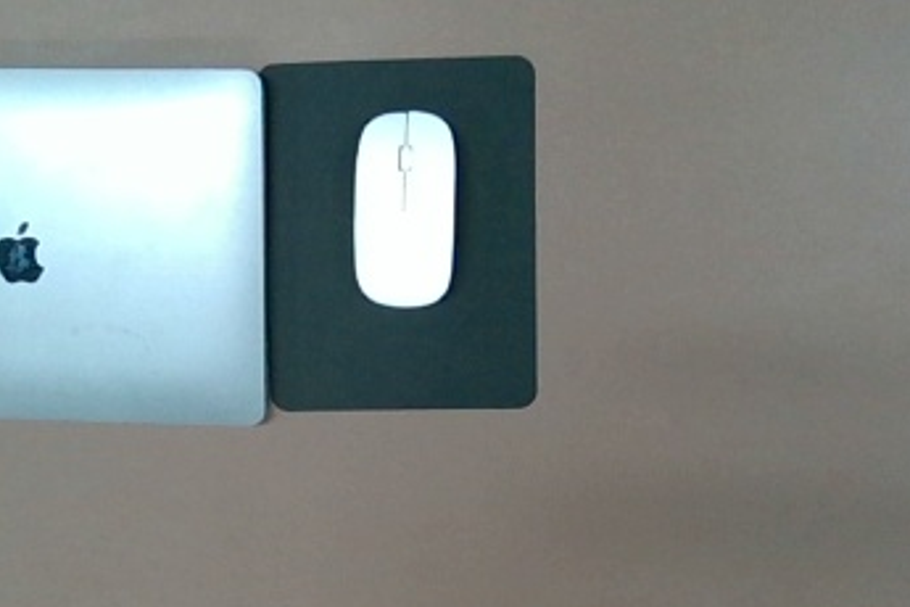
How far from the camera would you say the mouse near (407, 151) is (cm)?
58.8 centimeters

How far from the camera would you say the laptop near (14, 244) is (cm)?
61.7 centimeters

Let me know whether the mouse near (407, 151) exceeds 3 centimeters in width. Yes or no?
Yes

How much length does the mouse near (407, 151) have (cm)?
11.3 centimeters

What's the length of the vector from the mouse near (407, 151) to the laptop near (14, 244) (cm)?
24.5 centimeters

